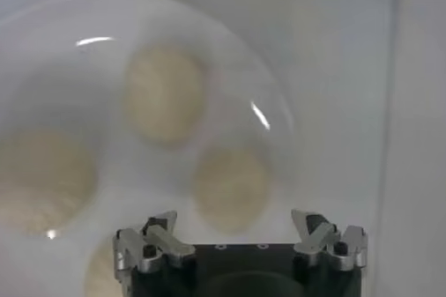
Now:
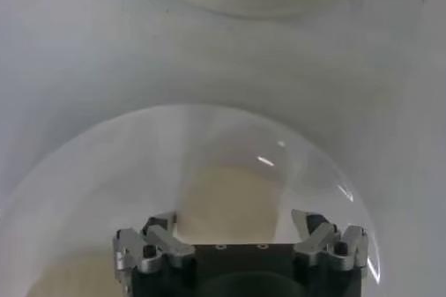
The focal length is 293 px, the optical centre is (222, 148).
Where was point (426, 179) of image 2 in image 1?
[311, 71]
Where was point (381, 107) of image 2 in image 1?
[272, 15]
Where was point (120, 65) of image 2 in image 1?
out of view
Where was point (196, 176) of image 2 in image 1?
[128, 64]
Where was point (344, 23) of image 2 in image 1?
out of view
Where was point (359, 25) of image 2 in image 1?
out of view
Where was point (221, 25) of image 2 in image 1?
out of view
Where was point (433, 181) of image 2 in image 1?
[316, 72]
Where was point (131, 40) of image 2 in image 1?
out of view
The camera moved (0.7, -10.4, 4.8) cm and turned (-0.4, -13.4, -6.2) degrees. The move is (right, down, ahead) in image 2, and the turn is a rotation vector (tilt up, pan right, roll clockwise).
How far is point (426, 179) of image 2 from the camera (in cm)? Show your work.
Same point in image 1: (311, 71)
Lens distortion: small
With the camera's turn undone = (311, 71) rotated by (0.4, 13.4, 6.2) degrees = (403, 75)
Disparity in y = 75 − 179 = -104 px
Pixels from centre = 75 − 148 = -73 px
Depth = (focal length × move down − pixels from centre × move ahead) ÷ disparity = (293 × (-10.4) − (-73) × 4.8) ÷ (-104) = (-3047.2 − (-350.4)) ÷ (-104) = -2696.8 ÷ (-104) = 25.9 cm
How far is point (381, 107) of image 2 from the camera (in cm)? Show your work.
Same point in image 1: (272, 15)
Lens distortion: small
With the camera's turn undone = (272, 15) rotated by (0.4, 13.4, 6.2) degrees = (363, 13)
Disparity in y = 13 − 107 = -94 px
Pixels from centre = 13 − 148 = -135 px
Depth = (focal length × move down − pixels from centre × move ahead) ÷ disparity = (293 × (-10.4) − (-135) × 4.8) ÷ (-94) = (-3047.2 − (-648)) ÷ (-94) = -2399.2 ÷ (-94) = 25.5 cm
